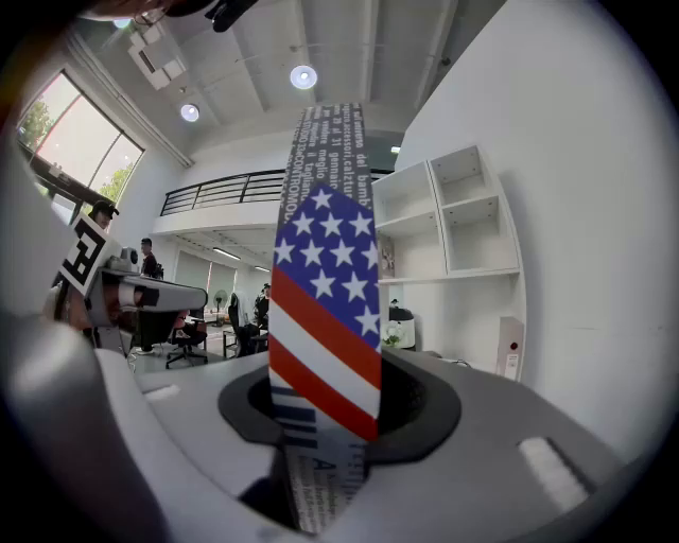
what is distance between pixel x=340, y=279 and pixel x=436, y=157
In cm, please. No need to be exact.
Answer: It's about 97 centimeters.
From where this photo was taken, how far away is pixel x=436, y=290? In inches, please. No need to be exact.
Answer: Maybe 54 inches.
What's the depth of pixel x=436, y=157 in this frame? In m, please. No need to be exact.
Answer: Estimated at 0.66 meters.
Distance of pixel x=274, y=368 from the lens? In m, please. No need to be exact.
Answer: 0.06 meters, roughly.
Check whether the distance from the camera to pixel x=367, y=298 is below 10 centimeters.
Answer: Yes
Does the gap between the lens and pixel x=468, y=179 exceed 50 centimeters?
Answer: Yes
